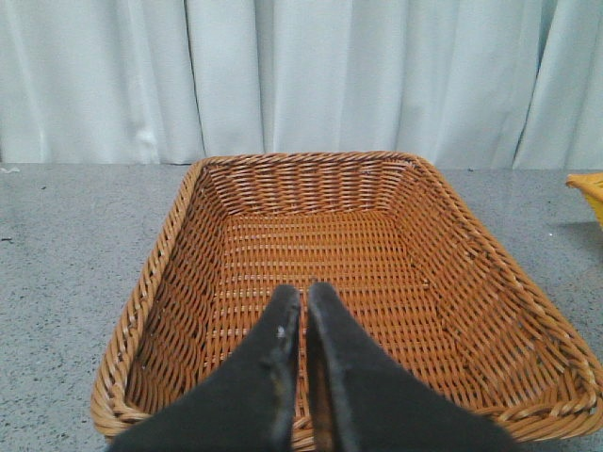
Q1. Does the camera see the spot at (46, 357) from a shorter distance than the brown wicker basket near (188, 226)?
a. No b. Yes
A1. b.

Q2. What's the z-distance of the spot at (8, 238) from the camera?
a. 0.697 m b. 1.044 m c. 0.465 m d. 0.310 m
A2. c.

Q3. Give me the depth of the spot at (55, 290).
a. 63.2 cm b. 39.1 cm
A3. b.

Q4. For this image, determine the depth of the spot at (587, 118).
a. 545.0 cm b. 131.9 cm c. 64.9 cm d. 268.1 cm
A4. c.

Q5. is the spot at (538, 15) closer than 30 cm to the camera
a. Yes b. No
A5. b.

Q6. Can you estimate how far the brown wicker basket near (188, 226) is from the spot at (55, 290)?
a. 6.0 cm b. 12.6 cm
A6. b.

